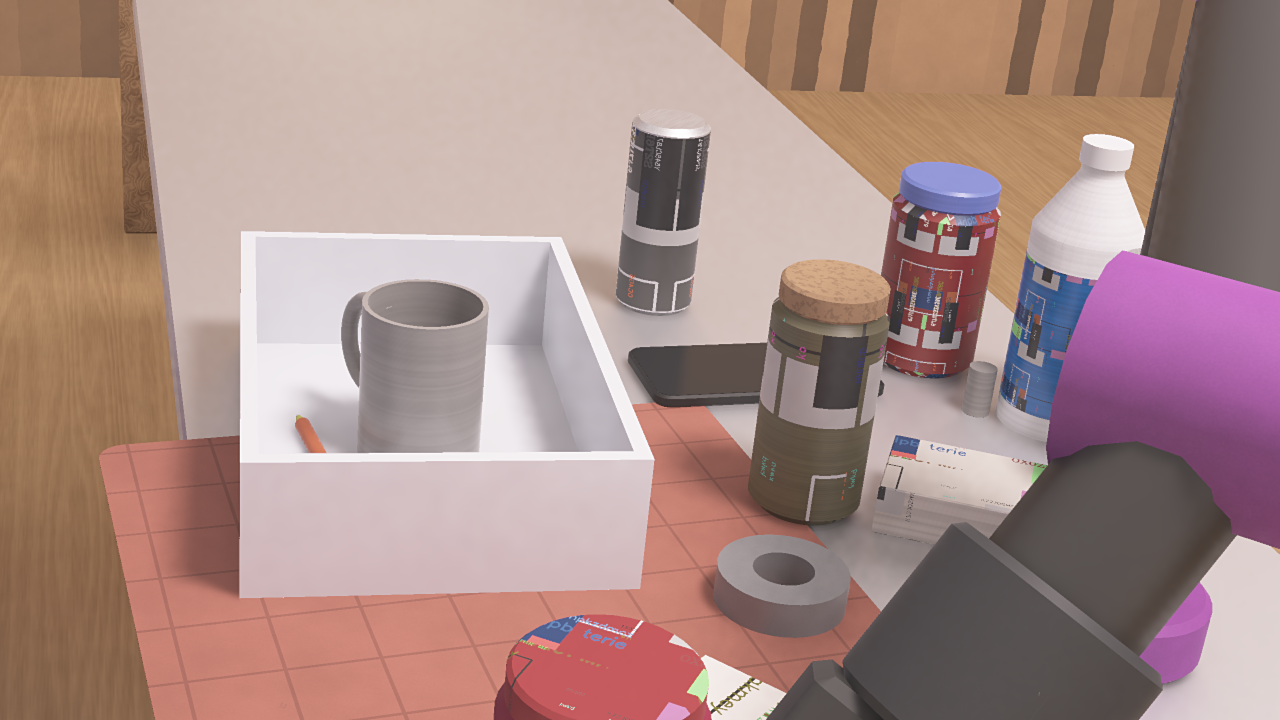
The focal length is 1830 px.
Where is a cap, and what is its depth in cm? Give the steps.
Location: (979, 389)
Edges: (974, 416), (984, 362)
Size in pixels = √((984 - 974)² + (416 - 362)²) = 55 px
True size ≈ 3.5 cm
Distance = focal length × true size / size in pixels = 1830 × 3.5 / 55 = 116.5 cm
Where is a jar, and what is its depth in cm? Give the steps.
Location: (938, 266)
Edges: (916, 376), (954, 164)
Size in pixels = √((954 - 916)² + (376 - 164)²) = 215 px
True size ≈ 14.1 cm
Distance = focal length × true size / size in pixels = 1830 × 14.1 / 215 = 120.0 cm
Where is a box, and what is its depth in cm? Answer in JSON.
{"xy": [947, 489], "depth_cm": 100.6}
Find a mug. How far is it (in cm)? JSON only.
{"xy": [417, 366], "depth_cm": 98.3}
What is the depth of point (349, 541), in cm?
89.2
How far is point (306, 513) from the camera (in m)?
0.881
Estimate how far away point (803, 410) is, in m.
0.980
